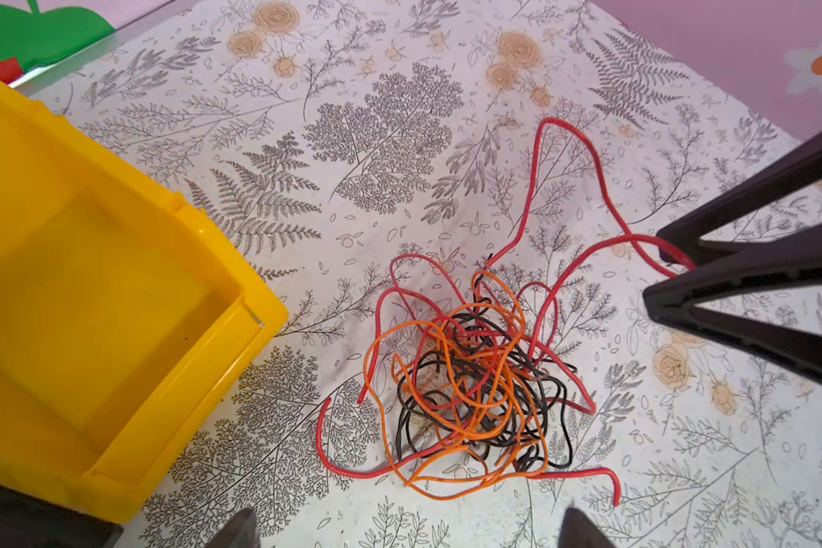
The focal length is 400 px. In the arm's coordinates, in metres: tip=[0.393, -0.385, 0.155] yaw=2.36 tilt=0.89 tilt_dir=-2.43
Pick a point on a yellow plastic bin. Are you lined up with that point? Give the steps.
Yellow plastic bin: at (177, 396)
Spot straight below the gripper: (382, 510)
Gap right in the image ~ -0.102 m
Gap up in the image ~ 0.048 m
Image right, in the arm's axes = (cos(yaw), sin(yaw)) = (cos(2.36), sin(2.36)) = (-0.710, 0.704)
Image up, in the arm's axes = (-sin(yaw), cos(yaw)) = (-0.704, -0.710)
Move = gap right * image right + gap up * image up = -0.102 * (-0.710, 0.704) + 0.048 * (-0.704, -0.710) = (0.039, -0.106) m
Goal = tip + move = (0.393, -0.385) + (0.039, -0.106) = (0.432, -0.491) m
Length of the move = sqrt(0.039**2 + (-0.106)**2) = 0.113 m
Lined up (within 0.02 m)? 0.113 >= 0.02, so no
